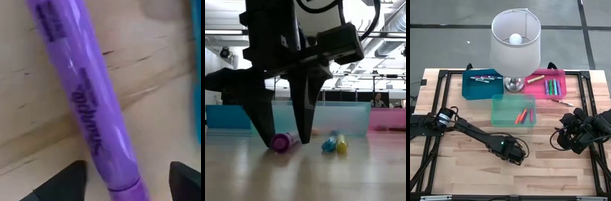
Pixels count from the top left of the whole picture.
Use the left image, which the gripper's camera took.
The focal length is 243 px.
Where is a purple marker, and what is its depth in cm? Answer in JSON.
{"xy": [93, 122], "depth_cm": 8.6}
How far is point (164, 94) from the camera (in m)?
0.10
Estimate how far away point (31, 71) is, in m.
0.09
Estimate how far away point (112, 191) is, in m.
0.10
